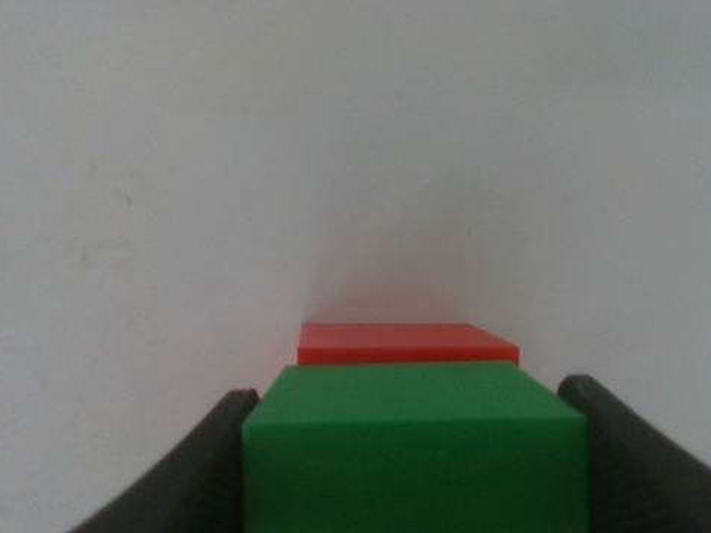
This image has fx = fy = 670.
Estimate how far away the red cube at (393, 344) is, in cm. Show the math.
Real span ≈ 5.9 cm
Endpoints: (298, 344), (511, 344)
Apparent span = 511 − 298 = 213 px
Distance = focal length × real span ÷ apparent span = 670 × 5.9 ÷ 213 = 18.6 cm
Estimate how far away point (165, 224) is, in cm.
18.7
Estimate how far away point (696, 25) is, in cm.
20.3
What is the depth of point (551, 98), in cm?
19.8
